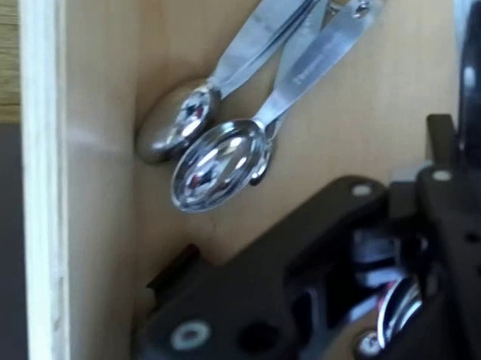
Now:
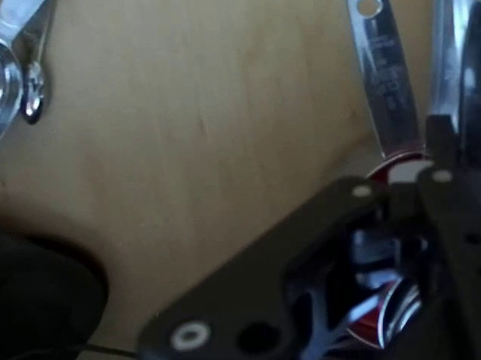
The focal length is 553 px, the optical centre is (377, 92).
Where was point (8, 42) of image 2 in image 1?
[263, 124]
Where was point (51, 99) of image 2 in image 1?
[270, 170]
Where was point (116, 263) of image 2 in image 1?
hidden
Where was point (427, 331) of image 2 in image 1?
on the gripper
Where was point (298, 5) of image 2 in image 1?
hidden
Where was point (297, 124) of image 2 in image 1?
hidden
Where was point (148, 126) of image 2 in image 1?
hidden
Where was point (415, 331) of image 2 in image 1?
on the gripper
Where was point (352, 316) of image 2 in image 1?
on the gripper
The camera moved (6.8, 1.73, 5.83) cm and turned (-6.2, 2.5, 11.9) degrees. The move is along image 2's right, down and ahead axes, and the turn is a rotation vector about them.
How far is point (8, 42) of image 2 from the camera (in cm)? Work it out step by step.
In image 1: (263, 124)
Lens distortion: small
With the camera's turn undone = (263, 124) rotated by (6.2, -2.5, -11.9) degrees = (241, 90)
Parallax in x = 241 − 8 = 233 px
Pixels from centre = 241 − 377 = -136 px
Depth = (focal length × move right − pixels from centre × move ahead) / parallax = (553 × 6.8 − (-136) × 5.83) / 233 = (3760.4 − (-792.88)) / 233 = 4553.28 / 233 = 19.5 cm
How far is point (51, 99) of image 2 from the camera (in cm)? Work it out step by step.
In image 1: (270, 170)
Lens distortion: small
With the camera's turn undone = (270, 170) rotated by (6.2, -2.5, -11.9) degrees = (259, 133)
Parallax in x = 259 − 51 = 208 px
Pixels from centre = 259 − 377 = -118 px
Depth = (focal length × move right − pixels from centre × move ahead) / parallax = (553 × 6.8 − (-118) × 5.83) / 208 = (3760.4 − (-687.94)) / 208 = 4448.34 / 208 = 21.4 cm
